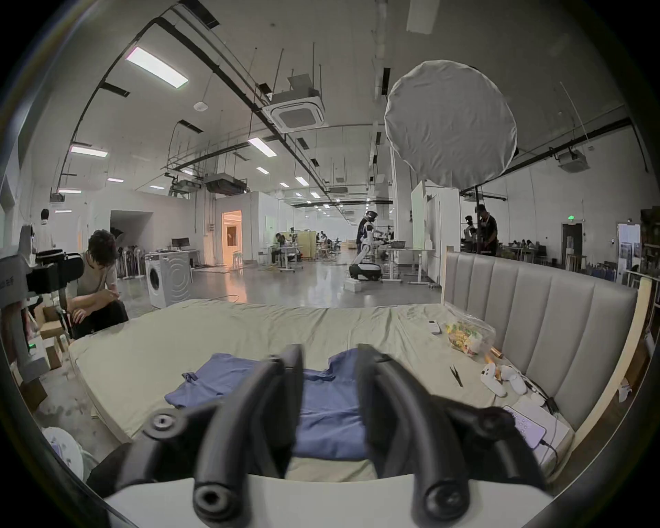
Operator: What's the camera's distance to pixel column 180, row 305 (m)?
Robot: About 1.20 meters from the camera.
Operator: Which one is more distant from the lens: pixel column 413, row 303 or pixel column 402, row 167?
Robot: Pixel column 402, row 167 is farther.
Operator: closest to cam between pixel column 191, row 174 and pixel column 400, row 307?
Robot: Pixel column 400, row 307 is the nearer one.
